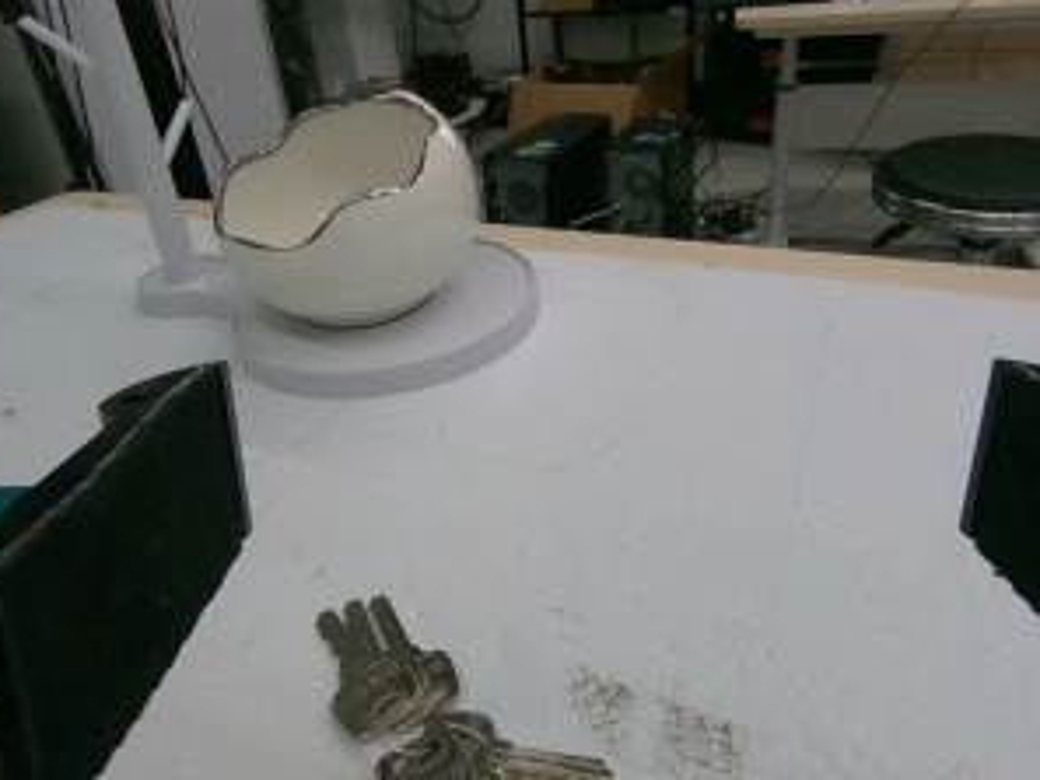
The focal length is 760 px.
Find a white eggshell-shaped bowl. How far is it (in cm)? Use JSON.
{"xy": [348, 208], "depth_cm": 33.6}
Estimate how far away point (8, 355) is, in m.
0.435
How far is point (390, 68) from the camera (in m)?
2.991
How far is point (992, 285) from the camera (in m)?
0.413
